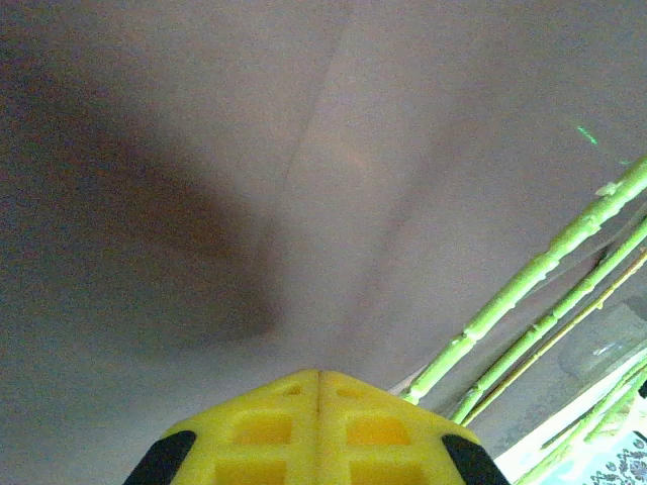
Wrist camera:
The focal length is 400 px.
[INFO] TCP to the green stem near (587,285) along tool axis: 9.0 centimeters.
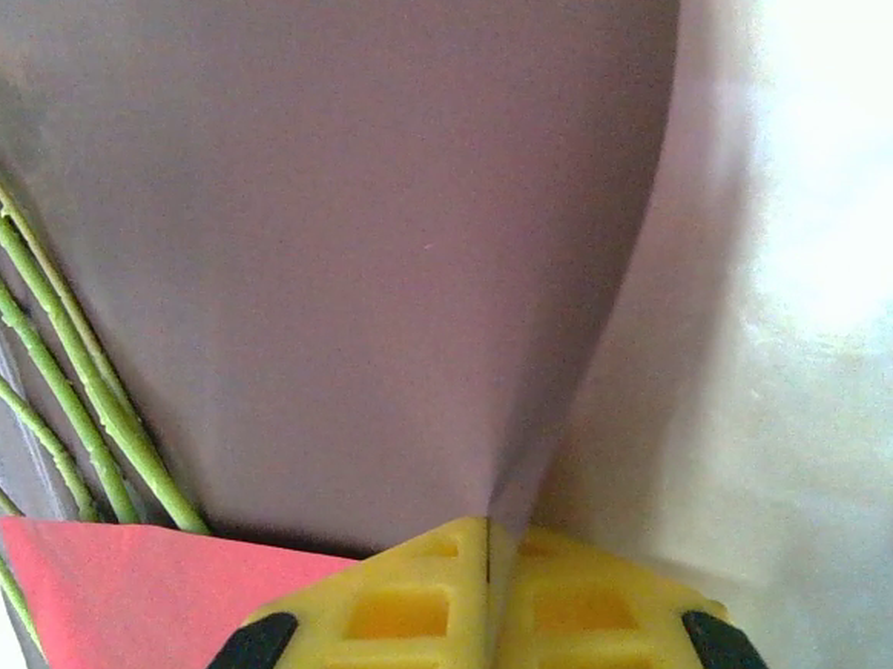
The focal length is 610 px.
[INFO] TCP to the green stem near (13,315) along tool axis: 13.0 centimeters.
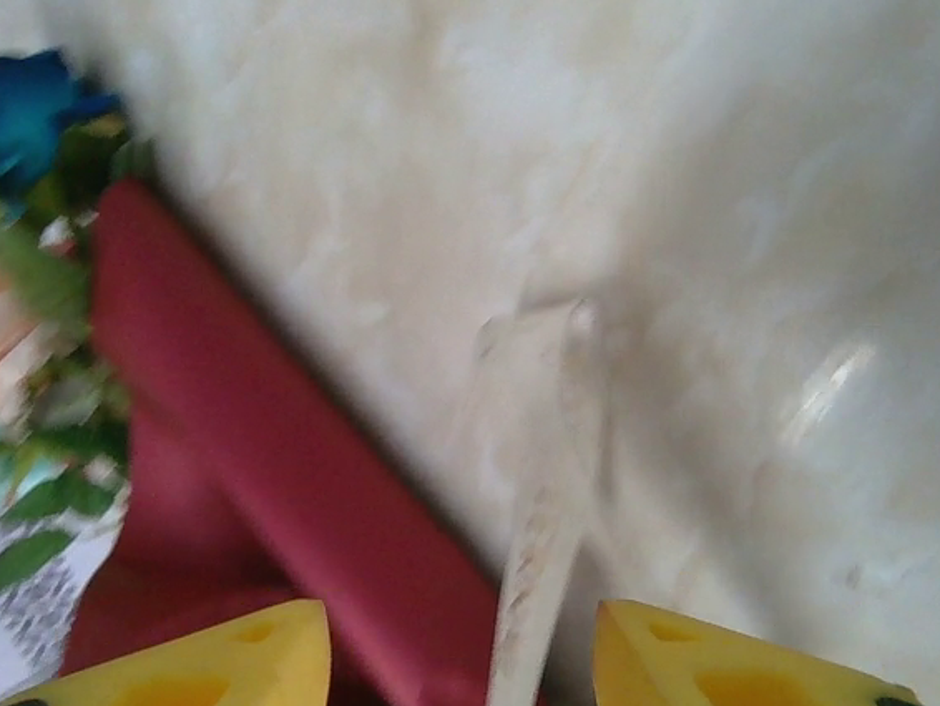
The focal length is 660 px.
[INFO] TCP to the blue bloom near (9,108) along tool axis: 17.9 centimeters.
